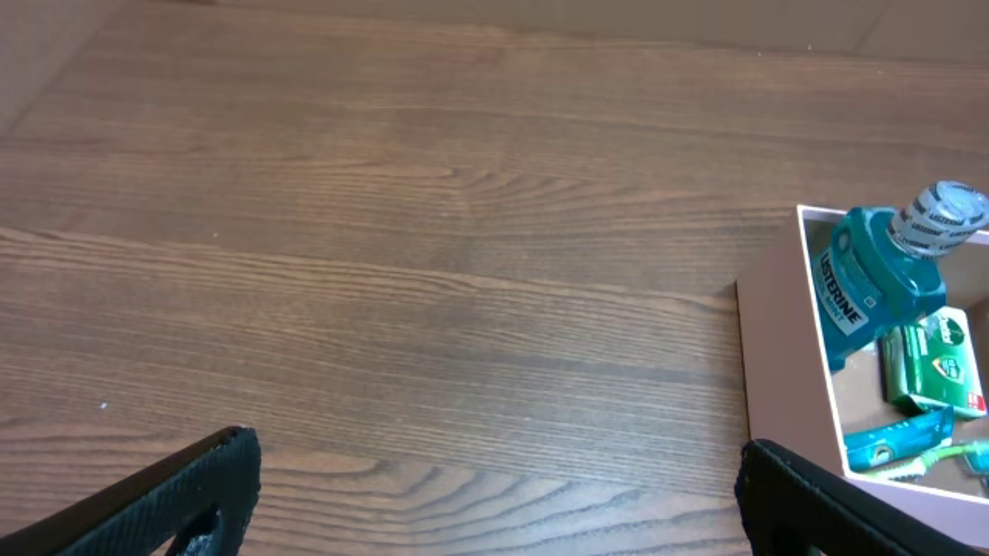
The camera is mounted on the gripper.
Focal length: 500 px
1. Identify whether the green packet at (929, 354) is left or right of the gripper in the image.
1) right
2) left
1
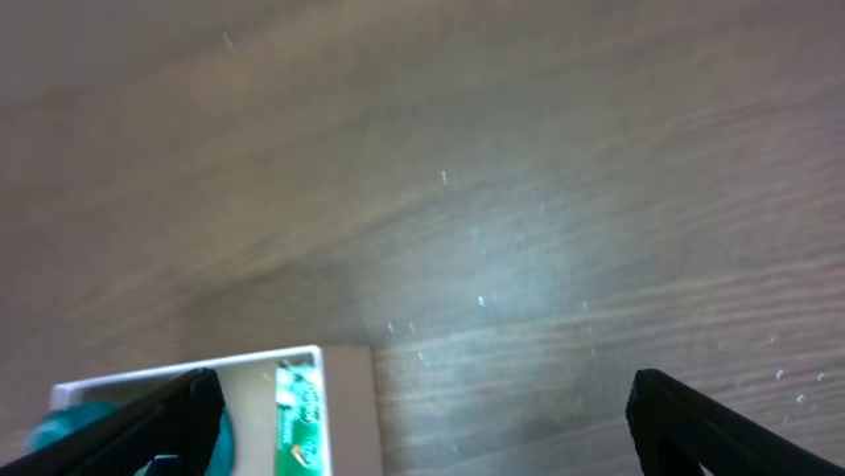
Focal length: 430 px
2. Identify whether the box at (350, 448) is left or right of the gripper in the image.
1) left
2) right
1
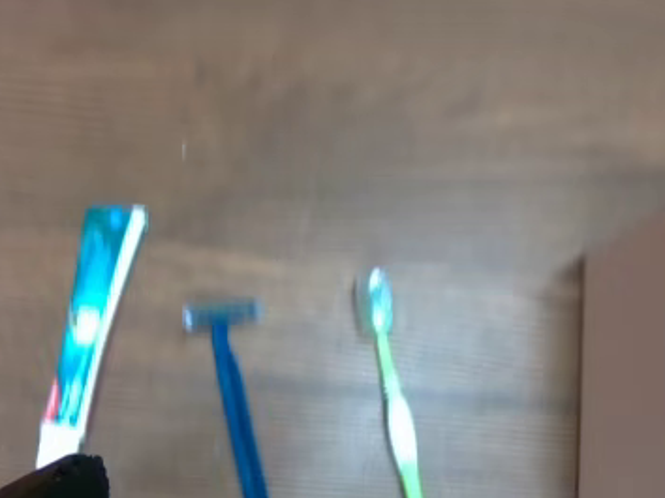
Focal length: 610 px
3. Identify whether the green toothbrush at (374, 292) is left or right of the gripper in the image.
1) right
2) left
2
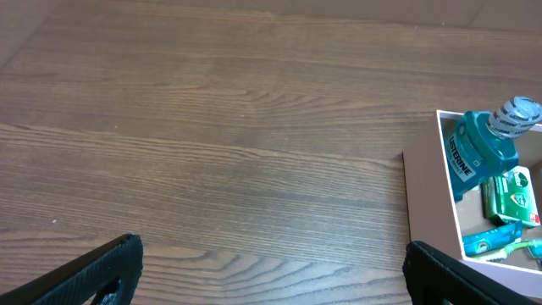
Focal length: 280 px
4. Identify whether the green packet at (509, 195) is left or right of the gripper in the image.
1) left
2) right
2
